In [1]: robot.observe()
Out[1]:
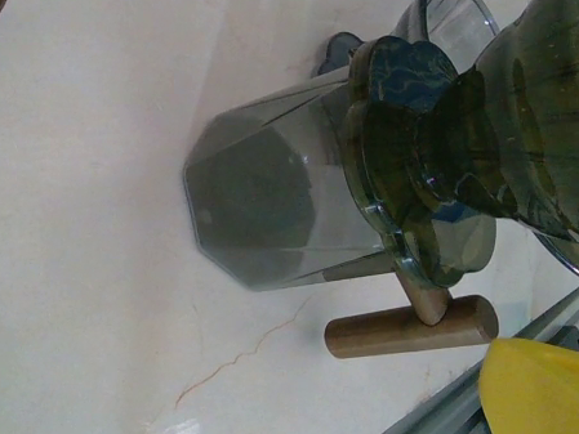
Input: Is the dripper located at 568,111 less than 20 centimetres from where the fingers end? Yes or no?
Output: Yes.
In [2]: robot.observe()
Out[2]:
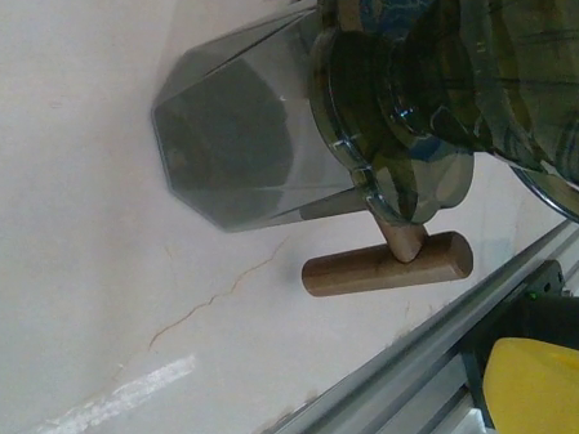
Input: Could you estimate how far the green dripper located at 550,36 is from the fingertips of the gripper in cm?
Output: Around 9.4 centimetres, I'd say.
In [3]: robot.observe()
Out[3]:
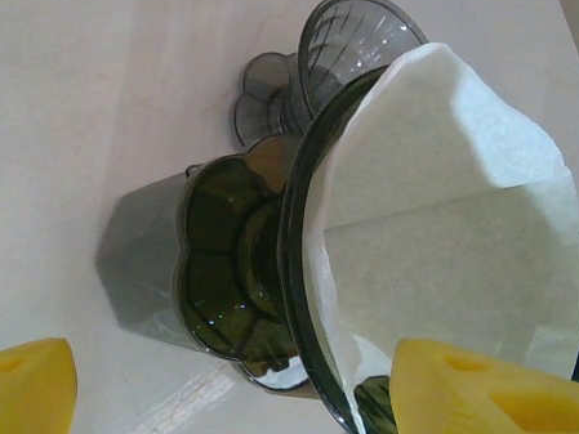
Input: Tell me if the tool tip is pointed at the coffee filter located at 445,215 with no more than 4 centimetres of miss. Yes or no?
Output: No.
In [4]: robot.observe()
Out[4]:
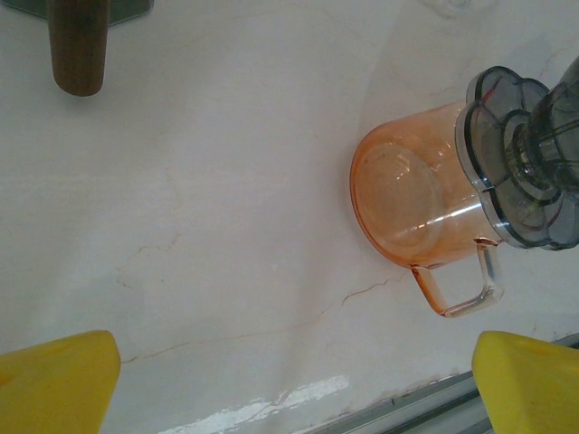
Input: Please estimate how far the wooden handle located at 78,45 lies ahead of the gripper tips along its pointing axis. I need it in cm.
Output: 7.9 centimetres in the pointing direction.
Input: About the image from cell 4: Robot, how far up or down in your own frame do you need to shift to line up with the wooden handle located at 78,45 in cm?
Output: 7.3 centimetres up relative to the gripper axis.
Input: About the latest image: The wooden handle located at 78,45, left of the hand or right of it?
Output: Left, no doubt.
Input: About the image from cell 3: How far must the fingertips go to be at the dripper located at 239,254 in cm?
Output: 8.9 centimetres in a straight line.
